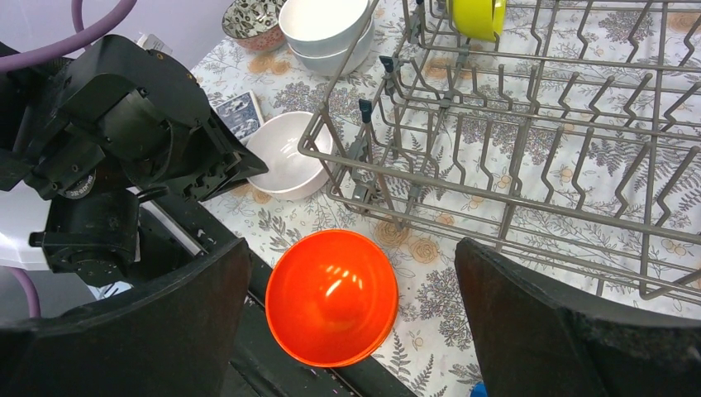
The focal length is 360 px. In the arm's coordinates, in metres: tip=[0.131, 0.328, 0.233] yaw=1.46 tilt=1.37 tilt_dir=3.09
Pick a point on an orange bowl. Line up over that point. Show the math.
Orange bowl: pixel (331, 294)
Going straight down, the gripper lands at: (416, 327)
Error right in the picture ~ -0.068 m
Error up in the picture ~ 0.025 m
Picture right, in the arm's axes = (cos(yaw), sin(yaw)) = (cos(1.46), sin(1.46)) = (0.111, 0.994)
Picture up, in the arm's axes = (-sin(yaw), cos(yaw)) = (-0.994, 0.111)
Move = error right * picture right + error up * picture up = -0.068 * (0.111, 0.994) + 0.025 * (-0.994, 0.111) = (-0.032, -0.065) m
New position = tip + move = (0.131, 0.328) + (-0.032, -0.065) = (0.099, 0.263) m
Length of the move = sqrt((-0.032)**2 + (-0.065)**2) = 0.072 m
Lined up before the move (within 0.02 m)? 0.072 >= 0.02, so no
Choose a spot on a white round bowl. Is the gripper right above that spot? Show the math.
White round bowl: pixel (322, 24)
Going straight down, the gripper lands at: (416, 327)
Error right in the picture ~ -0.086 m
Error up in the picture ~ 0.384 m
Picture right, in the arm's axes = (cos(yaw), sin(yaw)) = (cos(1.46), sin(1.46)) = (0.111, 0.994)
Picture up, in the arm's axes = (-sin(yaw), cos(yaw)) = (-0.994, 0.111)
Move = error right * picture right + error up * picture up = -0.086 * (0.111, 0.994) + 0.384 * (-0.994, 0.111) = (-0.391, -0.043) m
New position = tip + move = (0.131, 0.328) + (-0.391, -0.043) = (-0.260, 0.285) m
Length of the move = sqrt((-0.391)**2 + (-0.043)**2) = 0.393 m
Lined up (within 0.02 m)? 0.393 >= 0.02, so no
